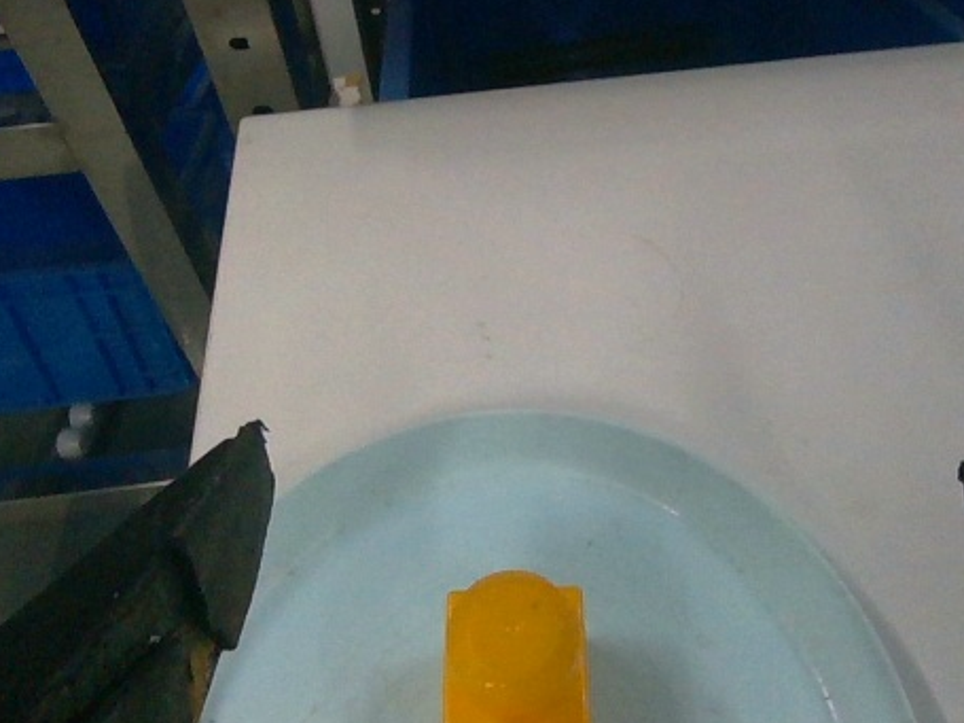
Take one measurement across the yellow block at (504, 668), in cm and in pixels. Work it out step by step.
Real span ≈ 3.0 cm
Edges: (445, 668), (587, 668)
Span in the image = 587 - 445 = 142 px
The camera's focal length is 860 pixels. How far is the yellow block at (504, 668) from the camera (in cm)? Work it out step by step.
Depth = focal length × real span / span in the image = 860 × 3.0 / 142 = 18.2 cm
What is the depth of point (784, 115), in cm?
37.1
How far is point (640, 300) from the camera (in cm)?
30.3
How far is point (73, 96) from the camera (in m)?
0.474
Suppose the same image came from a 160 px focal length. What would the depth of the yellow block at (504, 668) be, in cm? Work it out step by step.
Depth = focal length × real span / span in the image = 160 × 3.0 / 142 = 3.4 cm
